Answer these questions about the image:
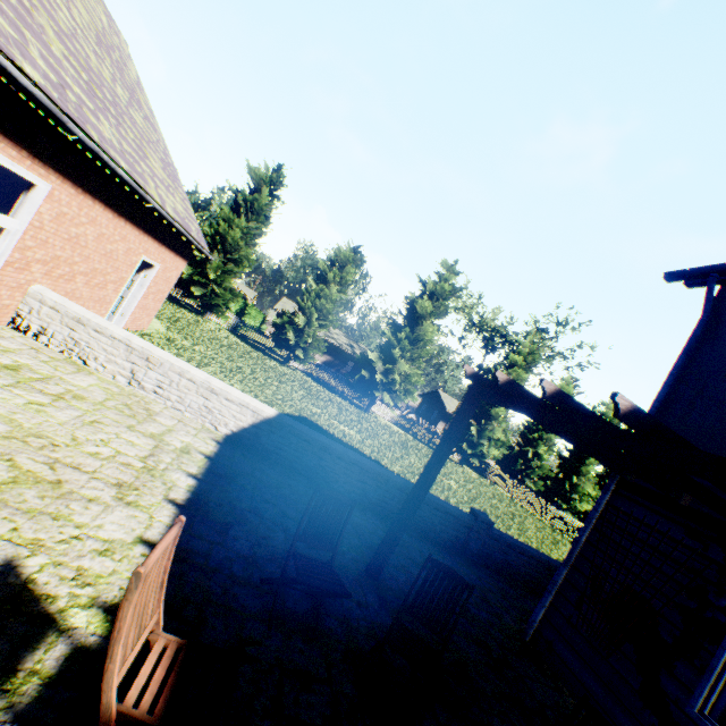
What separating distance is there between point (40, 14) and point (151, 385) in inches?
216

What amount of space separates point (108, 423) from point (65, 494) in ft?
5.91

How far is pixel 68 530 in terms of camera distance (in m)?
3.01

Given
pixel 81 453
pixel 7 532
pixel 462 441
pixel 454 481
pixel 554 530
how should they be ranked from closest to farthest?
1. pixel 7 532
2. pixel 81 453
3. pixel 454 481
4. pixel 554 530
5. pixel 462 441

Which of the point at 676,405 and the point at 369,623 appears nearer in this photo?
the point at 369,623

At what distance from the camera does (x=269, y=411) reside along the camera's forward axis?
281 inches

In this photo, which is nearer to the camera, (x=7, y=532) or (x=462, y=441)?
(x=7, y=532)

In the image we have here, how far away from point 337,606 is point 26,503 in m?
3.11

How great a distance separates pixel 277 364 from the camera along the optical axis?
25188mm

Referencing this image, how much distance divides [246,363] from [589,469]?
104 feet

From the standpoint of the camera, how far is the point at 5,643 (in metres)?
2.06

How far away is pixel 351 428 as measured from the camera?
52.8 feet

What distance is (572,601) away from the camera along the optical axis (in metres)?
5.62

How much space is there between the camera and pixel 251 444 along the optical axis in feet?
23.3

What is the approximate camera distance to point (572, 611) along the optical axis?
5.55 m

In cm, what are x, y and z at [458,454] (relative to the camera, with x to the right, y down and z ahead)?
(911, 868, 3450)

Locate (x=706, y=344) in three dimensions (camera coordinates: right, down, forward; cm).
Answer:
(557, -30, 589)

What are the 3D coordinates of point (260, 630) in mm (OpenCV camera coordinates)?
(-887, 2308, 3137)

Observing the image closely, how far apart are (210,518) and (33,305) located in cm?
512

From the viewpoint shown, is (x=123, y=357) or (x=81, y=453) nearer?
(x=81, y=453)

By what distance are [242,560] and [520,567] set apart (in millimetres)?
7386

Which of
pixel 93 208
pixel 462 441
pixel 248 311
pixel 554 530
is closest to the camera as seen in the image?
pixel 93 208

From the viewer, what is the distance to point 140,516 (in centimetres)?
362
